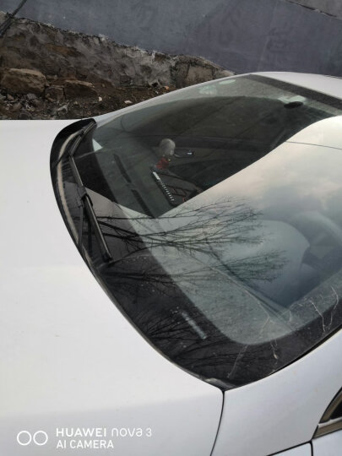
- camera-to-wiper arm at (85, 198) distance: 2.89 metres
